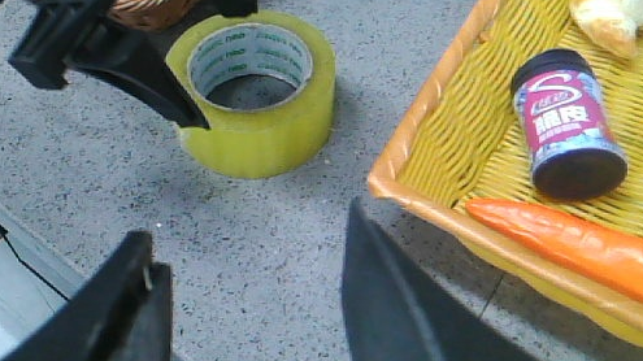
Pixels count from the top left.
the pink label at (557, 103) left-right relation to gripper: right
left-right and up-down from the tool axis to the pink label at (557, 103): 17 centimeters right / 6 centimeters down
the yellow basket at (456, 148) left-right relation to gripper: right
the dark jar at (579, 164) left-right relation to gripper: right
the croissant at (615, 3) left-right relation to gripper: right
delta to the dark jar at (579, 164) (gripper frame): 18 centimeters right / 8 centimeters down / 21 centimeters forward
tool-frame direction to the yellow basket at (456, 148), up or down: down
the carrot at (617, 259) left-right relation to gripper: right
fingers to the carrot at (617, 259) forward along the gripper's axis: 17 centimeters
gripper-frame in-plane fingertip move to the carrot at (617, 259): 18 centimeters right / 11 centimeters down
